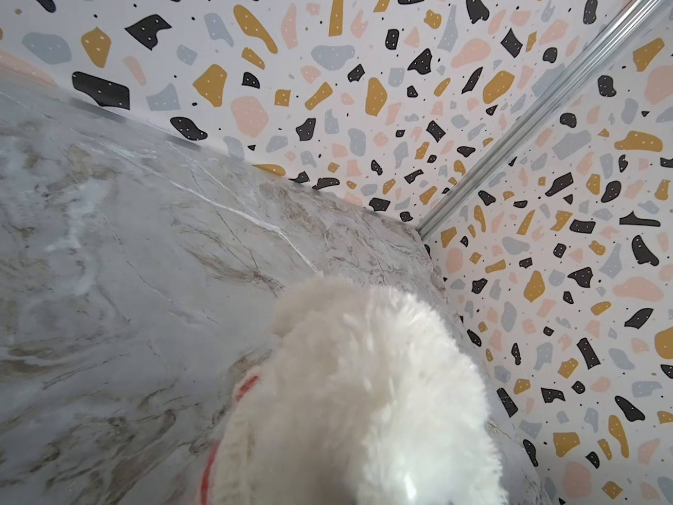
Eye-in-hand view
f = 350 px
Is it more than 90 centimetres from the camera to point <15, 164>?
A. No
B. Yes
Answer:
A. No
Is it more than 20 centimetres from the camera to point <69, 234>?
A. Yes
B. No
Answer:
A. Yes
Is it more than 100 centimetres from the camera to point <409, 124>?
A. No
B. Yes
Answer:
A. No
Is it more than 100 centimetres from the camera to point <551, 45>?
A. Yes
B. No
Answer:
B. No
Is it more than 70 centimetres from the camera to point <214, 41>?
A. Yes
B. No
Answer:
B. No
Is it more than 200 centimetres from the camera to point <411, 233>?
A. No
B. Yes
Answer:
A. No
